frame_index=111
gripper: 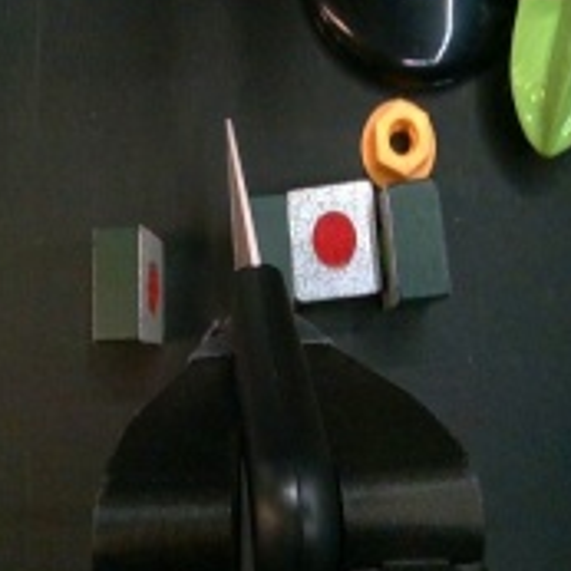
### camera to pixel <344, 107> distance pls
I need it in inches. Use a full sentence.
The camera sees pixel <344, 107> at a depth of 10.2 inches.

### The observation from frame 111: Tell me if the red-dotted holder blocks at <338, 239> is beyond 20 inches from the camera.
no

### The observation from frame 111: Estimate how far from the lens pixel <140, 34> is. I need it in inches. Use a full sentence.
The estimated depth of pixel <140, 34> from the camera is 10.4 inches.

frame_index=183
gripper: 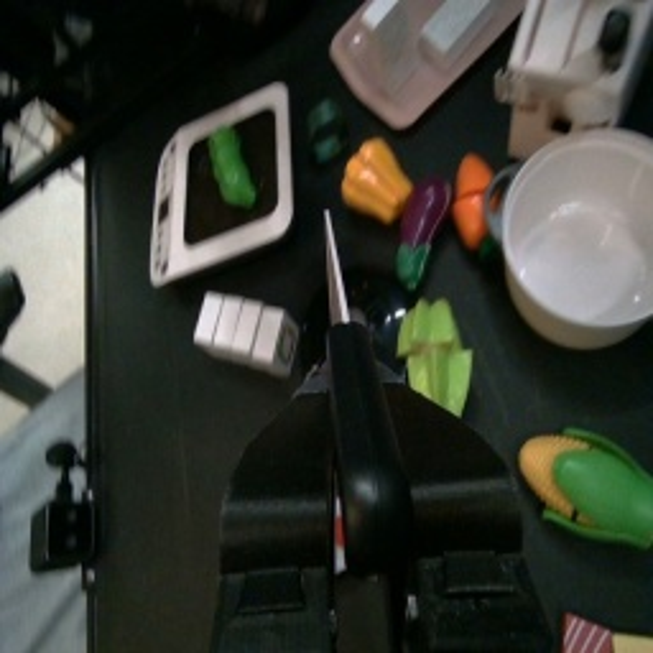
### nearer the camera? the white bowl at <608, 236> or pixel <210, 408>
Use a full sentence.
Of pixel <210, 408> and the white bowl at <608, 236>, the one nearer the lens is the white bowl at <608, 236>.

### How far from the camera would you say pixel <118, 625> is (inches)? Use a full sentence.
As far as I can tell, pixel <118, 625> is 14.1 inches from the camera.

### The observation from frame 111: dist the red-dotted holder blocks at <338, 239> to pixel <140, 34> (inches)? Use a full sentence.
The red-dotted holder blocks at <338, 239> and pixel <140, 34> sit about 5.3 inches from each other.

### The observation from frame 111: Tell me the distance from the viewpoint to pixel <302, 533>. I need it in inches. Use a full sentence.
Looking through the camera, pixel <302, 533> is about 2.7 inches away.

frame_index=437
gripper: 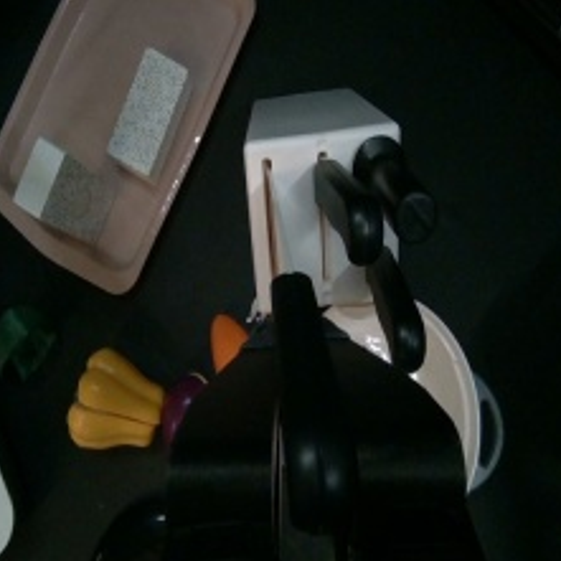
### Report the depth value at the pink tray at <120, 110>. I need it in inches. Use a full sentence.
The camera sees the pink tray at <120, 110> at a depth of 13.0 inches.

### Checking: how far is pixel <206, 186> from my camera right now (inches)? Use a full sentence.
Looking through the camera, pixel <206, 186> is about 12.8 inches away.

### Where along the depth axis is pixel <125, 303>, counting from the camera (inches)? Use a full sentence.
In camera coordinates, pixel <125, 303> has a depth of 12.5 inches.

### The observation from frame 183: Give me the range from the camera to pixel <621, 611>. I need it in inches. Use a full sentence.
Along the camera's viewing axis, pixel <621, 611> is 9.9 inches out.

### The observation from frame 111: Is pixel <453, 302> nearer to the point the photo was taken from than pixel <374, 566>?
no

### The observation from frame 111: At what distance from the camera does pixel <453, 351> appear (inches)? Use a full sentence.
The camera is separated from pixel <453, 351> by 9.7 inches.

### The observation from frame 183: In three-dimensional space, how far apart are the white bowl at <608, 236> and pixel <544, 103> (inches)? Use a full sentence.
The white bowl at <608, 236> and pixel <544, 103> sit about 3.8 inches from each other.

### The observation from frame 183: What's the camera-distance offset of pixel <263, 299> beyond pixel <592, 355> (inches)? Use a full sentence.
The depth gap between pixel <592, 355> and the farther pixel <263, 299> is 4.6 inches.

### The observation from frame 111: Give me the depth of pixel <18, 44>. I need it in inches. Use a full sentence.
The distance between the camera and pixel <18, 44> comes out to 10.5 inches.

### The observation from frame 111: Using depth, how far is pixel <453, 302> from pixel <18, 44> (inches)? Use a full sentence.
Between pixel <453, 302> and pixel <18, 44>, the distance is 9.7 inches.

